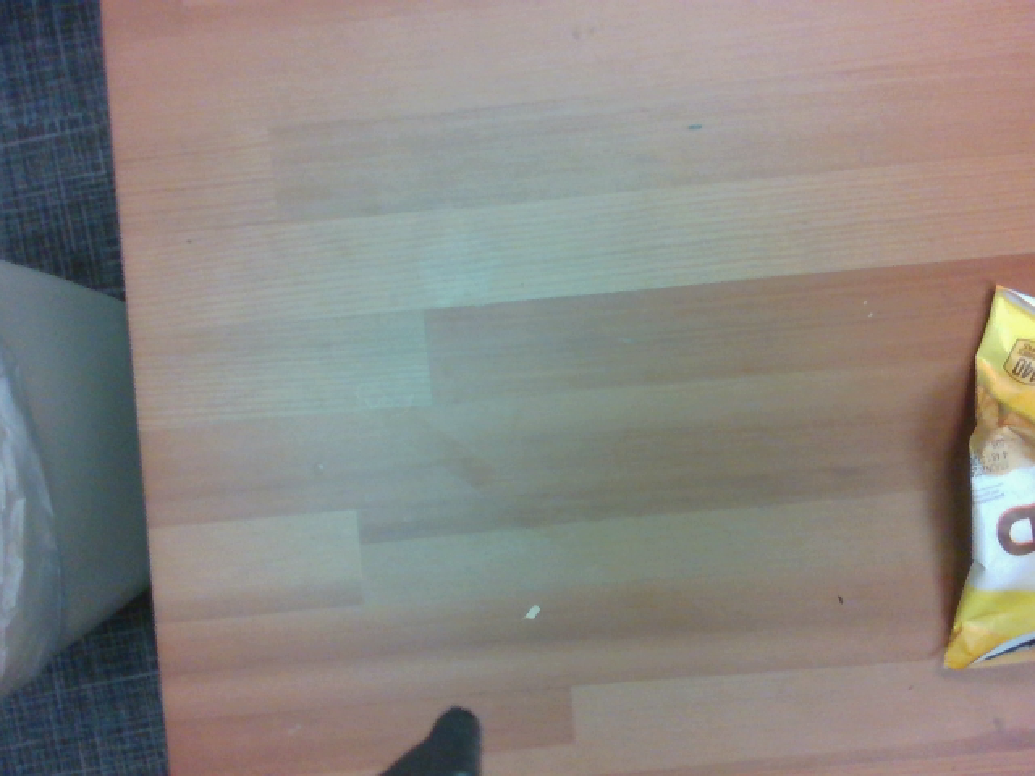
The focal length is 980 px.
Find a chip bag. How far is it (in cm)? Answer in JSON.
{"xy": [996, 484], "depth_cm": 40.5}
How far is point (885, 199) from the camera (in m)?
0.44
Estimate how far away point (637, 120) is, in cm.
43.9
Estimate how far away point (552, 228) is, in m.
0.44
